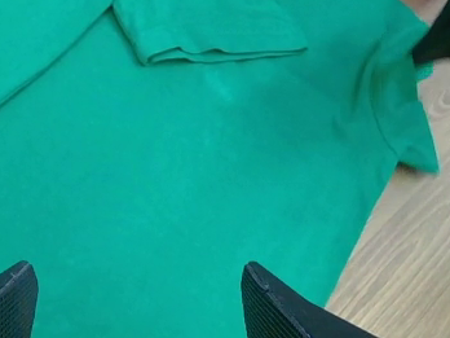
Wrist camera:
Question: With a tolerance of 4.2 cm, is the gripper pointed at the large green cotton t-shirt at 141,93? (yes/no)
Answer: No.

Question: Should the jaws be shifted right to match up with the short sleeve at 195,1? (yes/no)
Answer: Yes.

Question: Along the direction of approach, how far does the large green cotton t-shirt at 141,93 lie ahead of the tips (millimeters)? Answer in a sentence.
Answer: Counting only the direction the gripper points, the large green cotton t-shirt at 141,93 is ahead of the jaw tips by 220 mm.

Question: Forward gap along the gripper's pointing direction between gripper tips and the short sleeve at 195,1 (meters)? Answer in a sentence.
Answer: For the fingertips to be even with the short sleeve at 195,1, the arm must advance 0.306 m.

